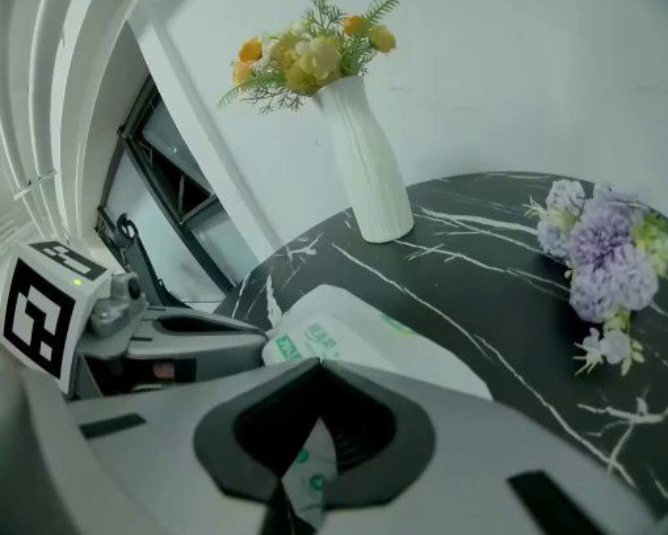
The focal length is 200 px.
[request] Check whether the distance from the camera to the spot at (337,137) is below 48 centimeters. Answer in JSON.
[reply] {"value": true}
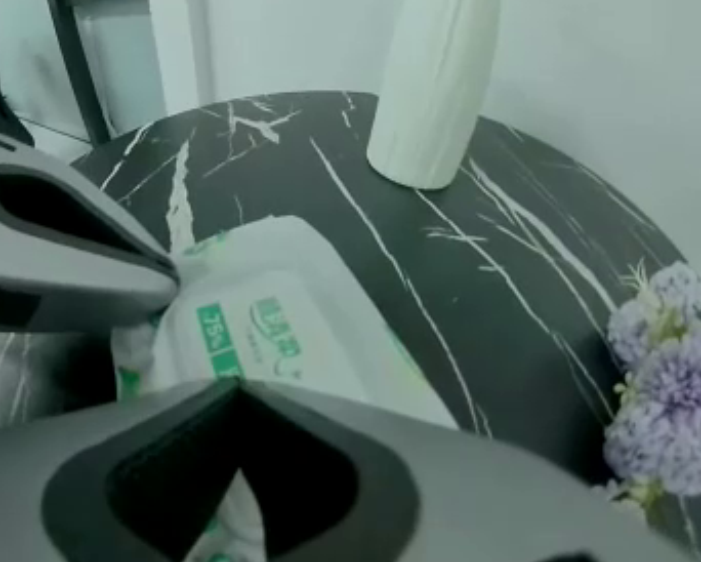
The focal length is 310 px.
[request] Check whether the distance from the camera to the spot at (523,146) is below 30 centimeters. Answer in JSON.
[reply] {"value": false}
